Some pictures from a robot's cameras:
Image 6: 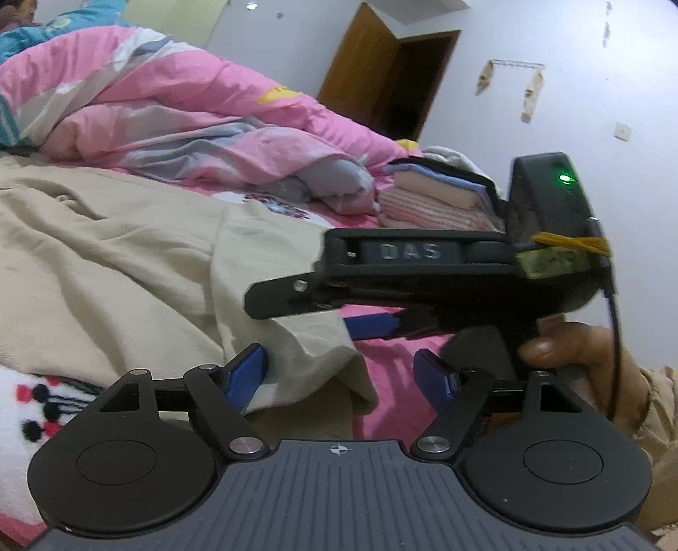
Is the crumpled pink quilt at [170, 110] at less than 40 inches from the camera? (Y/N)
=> Y
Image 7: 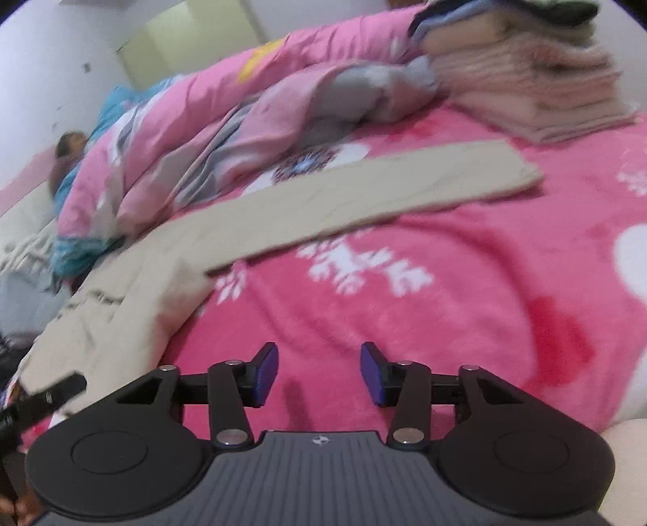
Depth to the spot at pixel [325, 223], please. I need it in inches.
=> 11 inches
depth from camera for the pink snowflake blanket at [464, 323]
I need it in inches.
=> 6 inches
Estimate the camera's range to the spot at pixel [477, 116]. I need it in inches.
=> 16 inches
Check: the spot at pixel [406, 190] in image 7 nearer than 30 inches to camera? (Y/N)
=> Y
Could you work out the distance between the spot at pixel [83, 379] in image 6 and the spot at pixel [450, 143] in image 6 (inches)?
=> 86 inches
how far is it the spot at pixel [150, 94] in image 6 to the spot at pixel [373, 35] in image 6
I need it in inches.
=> 97 inches
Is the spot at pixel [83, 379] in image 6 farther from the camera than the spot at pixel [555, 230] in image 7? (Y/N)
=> N
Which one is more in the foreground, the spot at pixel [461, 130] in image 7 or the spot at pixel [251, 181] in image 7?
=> the spot at pixel [461, 130] in image 7
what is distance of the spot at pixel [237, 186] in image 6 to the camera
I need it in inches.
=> 23 inches
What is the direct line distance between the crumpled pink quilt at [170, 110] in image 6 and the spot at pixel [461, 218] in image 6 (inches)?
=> 24 inches
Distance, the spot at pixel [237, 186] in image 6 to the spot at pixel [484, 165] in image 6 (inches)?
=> 62 inches
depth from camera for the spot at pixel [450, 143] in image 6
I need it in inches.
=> 74 inches
